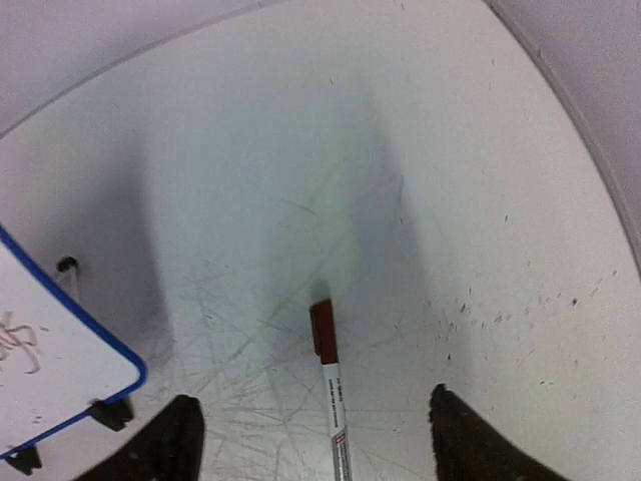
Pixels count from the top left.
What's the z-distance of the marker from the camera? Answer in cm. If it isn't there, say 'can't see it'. 21.2
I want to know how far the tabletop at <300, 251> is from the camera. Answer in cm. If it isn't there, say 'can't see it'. 24.6
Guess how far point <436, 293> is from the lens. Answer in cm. 21.9
